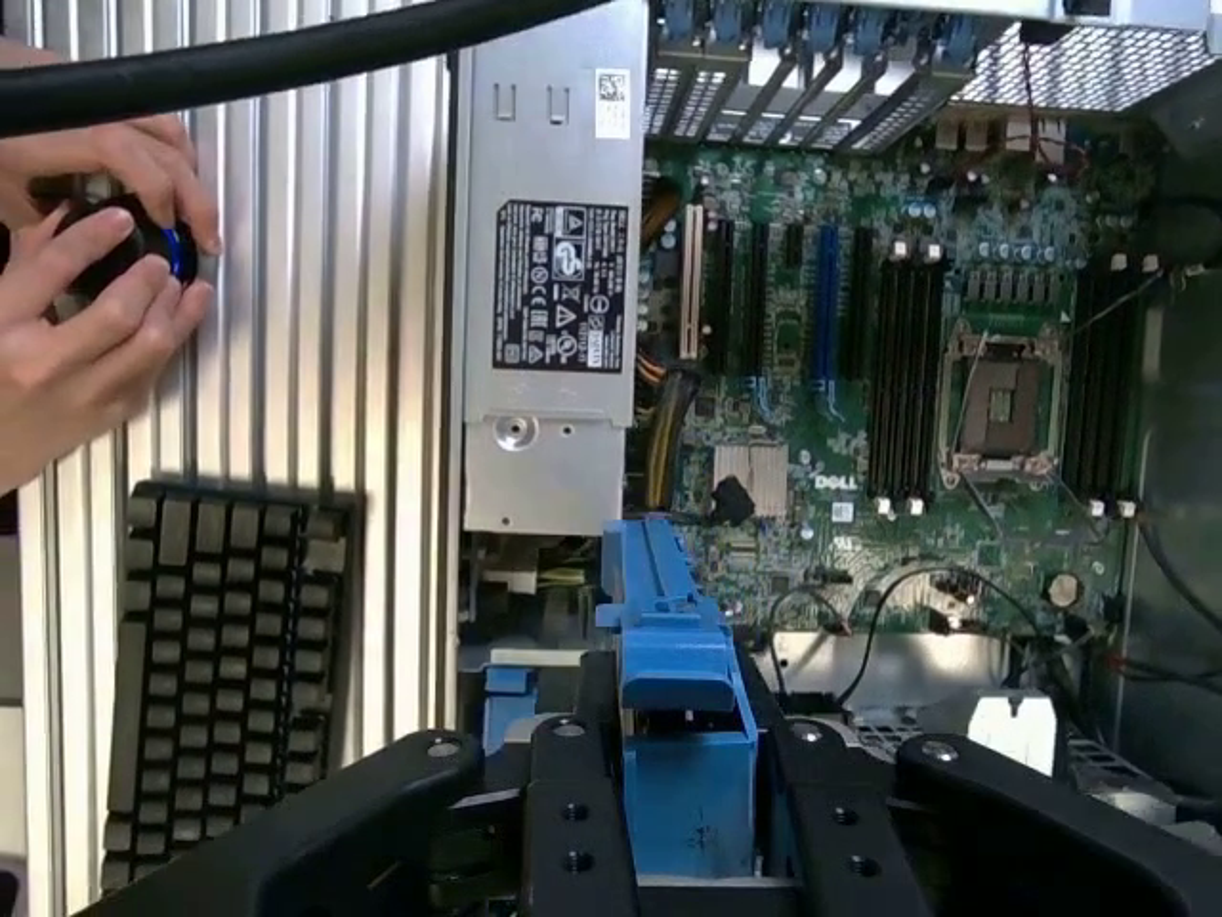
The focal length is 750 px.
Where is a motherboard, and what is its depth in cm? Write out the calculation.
Location: (909, 342)
Opposite edges: (890, 629), (900, 150)
Span in the image = sqrt((900 - 890)**2 + (629 - 150)**2) = 479 px
Real span ~ 29.2 cm
Distance from the camera = focal length * real span / span in the image = 750 * 29.2 / 479 = 45.7 cm
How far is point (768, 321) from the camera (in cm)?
44.7
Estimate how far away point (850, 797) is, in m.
0.09
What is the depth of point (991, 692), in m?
0.40
